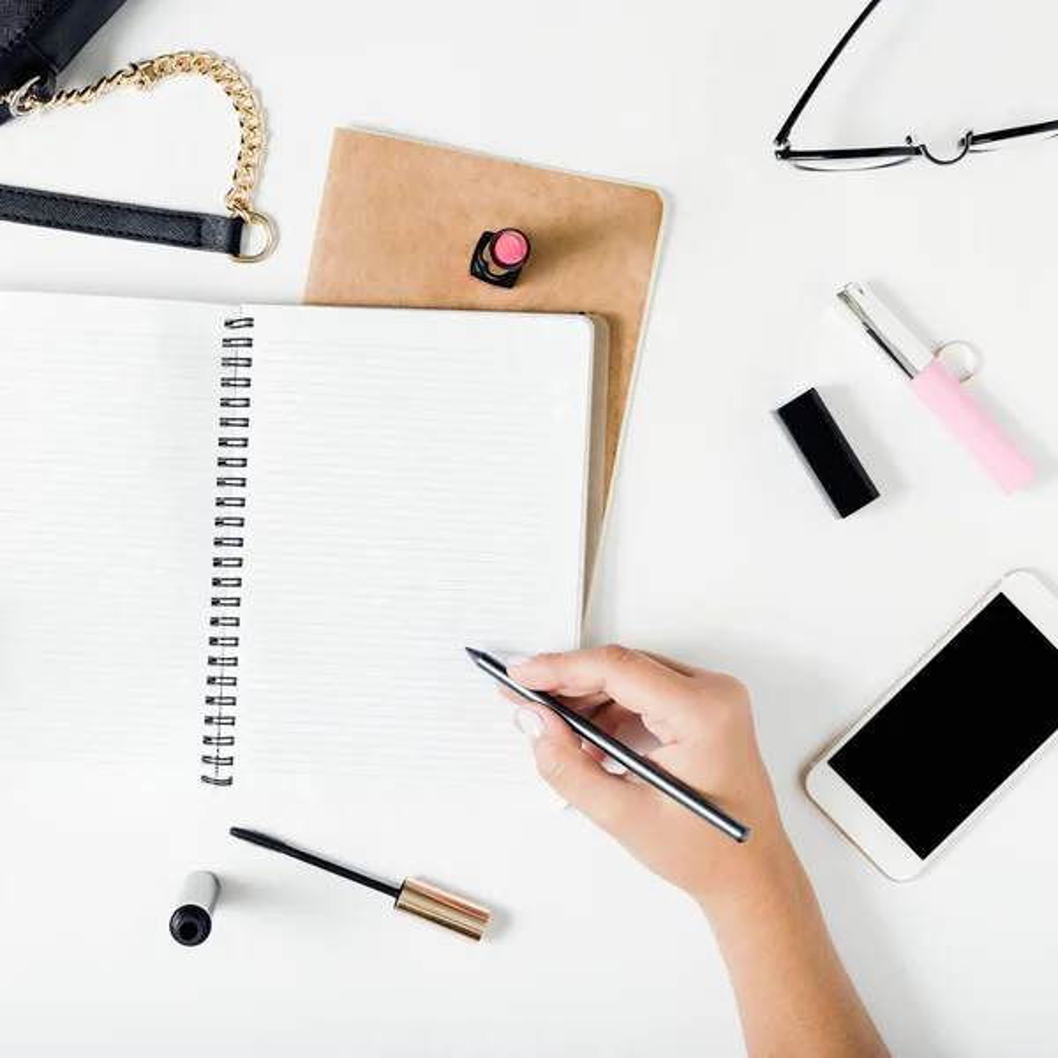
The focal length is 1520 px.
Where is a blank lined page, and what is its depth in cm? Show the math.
Pixel: (406, 533)
Endpoints: (357, 773), (452, 314)
Size in pixels = √((452 − 357)² + (773 − 314)²) = 469 px
Physical size ≈ 20.8 cm
Depth = focal length × physical size ÷ size in pixels = 1520 × 20.8 ÷ 469 = 67.4 cm
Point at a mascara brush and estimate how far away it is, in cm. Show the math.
Pixel: (401, 894)
Endpoints: (231, 829), (487, 924)
Size in pixels = √((487 − 231)² + (924 − 829)²) = 273 px
Physical size ≈ 12.2 cm
Depth = focal length × physical size ÷ size in pixels = 1520 × 12.2 ÷ 273 = 67.9 cm
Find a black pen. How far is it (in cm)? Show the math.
Pixel: (616, 750)
Endpoints: (464, 648), (746, 834)
Size in pixels = √((746 − 464)² + (834 − 648)²) = 338 px
Physical size ≈ 14.0 cm
Depth = focal length × physical size ÷ size in pixels = 1520 × 14.0 ÷ 338 = 63.0 cm
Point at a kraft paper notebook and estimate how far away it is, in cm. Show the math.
Pixel: (443, 221)
Endpoints: (323, 196), (648, 284)
Size in pixels = √((648 − 323)² + (284 − 196)²) = 337 px
Physical size ≈ 14.9 cm
Depth = focal length × physical size ÷ size in pixels = 1520 × 14.9 ÷ 337 = 67.2 cm
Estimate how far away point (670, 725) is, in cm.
64.3
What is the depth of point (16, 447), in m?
0.666
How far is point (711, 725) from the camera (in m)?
0.641
